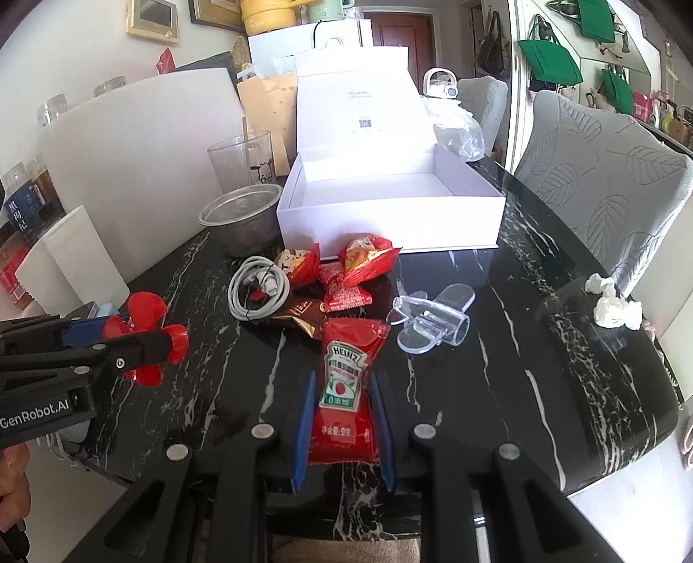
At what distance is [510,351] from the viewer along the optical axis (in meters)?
0.18

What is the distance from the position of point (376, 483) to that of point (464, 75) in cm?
374.5

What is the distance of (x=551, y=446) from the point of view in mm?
120

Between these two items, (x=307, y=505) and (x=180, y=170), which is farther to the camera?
(x=180, y=170)

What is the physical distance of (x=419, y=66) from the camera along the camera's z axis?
3050mm

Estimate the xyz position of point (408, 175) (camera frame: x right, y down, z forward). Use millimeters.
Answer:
(100, -172, 429)

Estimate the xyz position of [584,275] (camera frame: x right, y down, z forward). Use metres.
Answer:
(0.262, -0.013, 0.231)

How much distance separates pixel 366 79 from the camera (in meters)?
0.45

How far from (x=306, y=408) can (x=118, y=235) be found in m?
0.33

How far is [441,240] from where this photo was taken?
0.27 metres

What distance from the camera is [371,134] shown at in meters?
0.41

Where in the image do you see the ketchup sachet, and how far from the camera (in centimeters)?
(345, 389), 11.3 centimeters

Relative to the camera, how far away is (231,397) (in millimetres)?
172

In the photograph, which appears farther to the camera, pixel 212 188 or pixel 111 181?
pixel 212 188

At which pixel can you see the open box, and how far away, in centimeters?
(388, 227), 25.7 centimeters

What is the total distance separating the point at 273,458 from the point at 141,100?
417 millimetres

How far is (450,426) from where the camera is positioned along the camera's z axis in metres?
0.14

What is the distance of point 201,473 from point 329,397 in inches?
2.44

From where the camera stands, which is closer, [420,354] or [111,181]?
[420,354]
